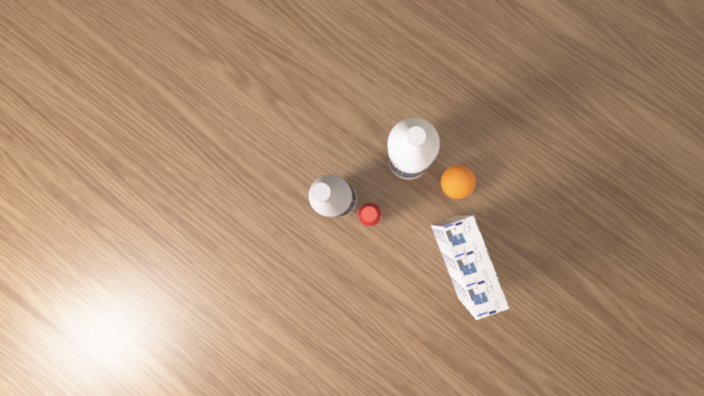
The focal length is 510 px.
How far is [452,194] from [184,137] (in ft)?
1.97

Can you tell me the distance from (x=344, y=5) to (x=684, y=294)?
0.94 metres

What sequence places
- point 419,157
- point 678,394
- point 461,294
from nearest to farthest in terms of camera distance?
point 419,157 < point 461,294 < point 678,394

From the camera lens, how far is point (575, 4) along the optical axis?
3.574 feet

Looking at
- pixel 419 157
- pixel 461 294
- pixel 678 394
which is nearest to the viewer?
pixel 419 157

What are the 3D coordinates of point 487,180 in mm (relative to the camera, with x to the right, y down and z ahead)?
(288, -38, 1088)

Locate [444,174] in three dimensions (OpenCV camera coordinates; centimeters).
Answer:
(19.0, -4.9, 105.3)

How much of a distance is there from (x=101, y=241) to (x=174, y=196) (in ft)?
0.63

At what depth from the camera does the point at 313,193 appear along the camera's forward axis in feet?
2.66

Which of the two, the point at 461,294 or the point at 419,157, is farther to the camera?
the point at 461,294

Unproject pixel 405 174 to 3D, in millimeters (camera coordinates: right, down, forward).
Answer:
(104, -45, 992)

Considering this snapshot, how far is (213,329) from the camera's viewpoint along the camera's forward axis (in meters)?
1.12

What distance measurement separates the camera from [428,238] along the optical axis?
43.01 inches

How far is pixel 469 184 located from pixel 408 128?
0.865ft

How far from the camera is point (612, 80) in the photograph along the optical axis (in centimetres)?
107.7

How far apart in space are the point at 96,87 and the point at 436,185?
796 mm

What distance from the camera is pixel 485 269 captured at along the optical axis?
0.86m

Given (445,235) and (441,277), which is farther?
(441,277)

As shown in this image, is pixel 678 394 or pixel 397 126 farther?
pixel 678 394

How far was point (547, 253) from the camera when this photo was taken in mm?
1073

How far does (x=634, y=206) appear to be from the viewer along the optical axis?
1064 mm

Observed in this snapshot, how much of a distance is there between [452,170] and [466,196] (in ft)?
0.21

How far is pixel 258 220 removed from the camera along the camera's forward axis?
112.1 cm
